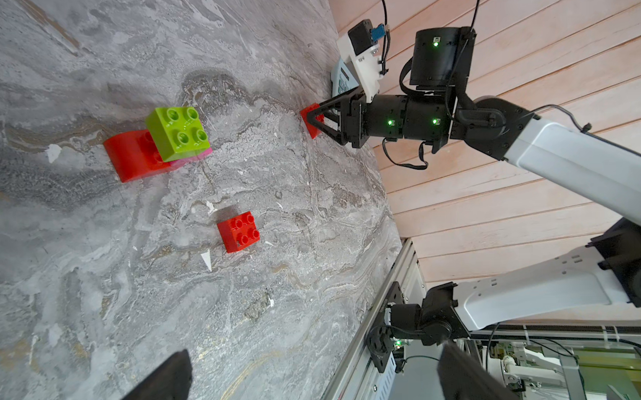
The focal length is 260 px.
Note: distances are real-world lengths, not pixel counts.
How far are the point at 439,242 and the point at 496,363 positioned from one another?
0.838 metres

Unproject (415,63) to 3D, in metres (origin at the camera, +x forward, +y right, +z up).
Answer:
(0.341, 0.121, 0.162)

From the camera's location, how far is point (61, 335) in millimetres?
152

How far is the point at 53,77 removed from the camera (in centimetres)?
18.3

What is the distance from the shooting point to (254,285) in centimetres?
27.8

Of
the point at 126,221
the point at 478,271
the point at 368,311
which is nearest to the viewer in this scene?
the point at 126,221

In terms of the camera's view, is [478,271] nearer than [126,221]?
No

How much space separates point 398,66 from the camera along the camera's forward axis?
672 millimetres

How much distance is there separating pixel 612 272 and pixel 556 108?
37.1 cm

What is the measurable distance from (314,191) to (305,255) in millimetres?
104

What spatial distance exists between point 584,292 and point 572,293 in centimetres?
1.1

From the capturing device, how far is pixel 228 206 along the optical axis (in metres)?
0.275

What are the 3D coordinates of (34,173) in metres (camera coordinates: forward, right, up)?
(0.162, -0.184, 0.016)

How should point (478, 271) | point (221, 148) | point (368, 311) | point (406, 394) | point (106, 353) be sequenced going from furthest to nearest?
point (478, 271), point (406, 394), point (368, 311), point (221, 148), point (106, 353)

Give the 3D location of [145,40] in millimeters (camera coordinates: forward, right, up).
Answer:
(246, -165, 140)

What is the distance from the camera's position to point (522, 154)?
1.043 ft

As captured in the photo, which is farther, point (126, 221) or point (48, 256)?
point (126, 221)

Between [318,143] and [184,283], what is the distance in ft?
1.022

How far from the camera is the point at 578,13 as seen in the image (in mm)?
514

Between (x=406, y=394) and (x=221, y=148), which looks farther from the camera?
(x=406, y=394)

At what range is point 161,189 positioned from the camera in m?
0.224

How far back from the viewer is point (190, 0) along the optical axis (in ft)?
0.995

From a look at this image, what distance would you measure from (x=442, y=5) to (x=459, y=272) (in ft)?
2.076
